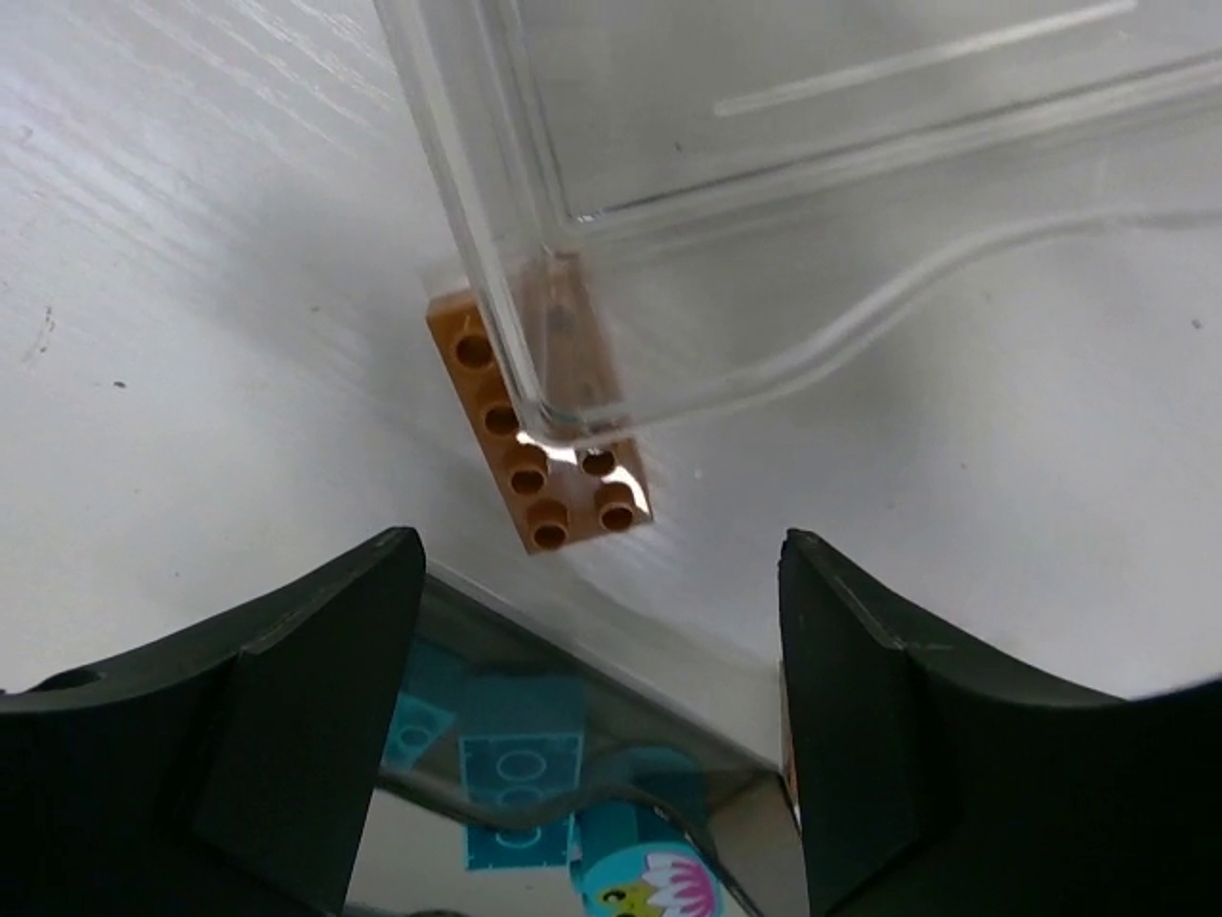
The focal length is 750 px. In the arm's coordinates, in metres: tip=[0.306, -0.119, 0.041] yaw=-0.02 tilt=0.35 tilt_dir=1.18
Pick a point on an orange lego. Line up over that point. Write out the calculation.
Orange lego: at (566, 495)
Spot straight below the gripper: (571, 486)
Offset right in the image ≈ -0.002 m
Offset up in the image ≈ -0.002 m
Image right, in the arm's axes = (cos(yaw), sin(yaw)) = (cos(-0.02), sin(-0.02)) = (1.000, -0.020)
Image up, in the arm's axes = (-sin(yaw), cos(yaw)) = (0.020, 1.000)
Move = offset right × image right + offset up × image up = -0.002 × (1.000, -0.020) + (-0.002) × (0.020, 1.000) = (-0.002, -0.002) m
Goal = tip + move = (0.306, -0.119) + (-0.002, -0.002) = (0.304, -0.121) m
Distance to move = √((-0.002)² + (-0.002)²) = 0.003 m
Lined up before moving (within 0.02 m)? 0.003 < 0.02, so yes
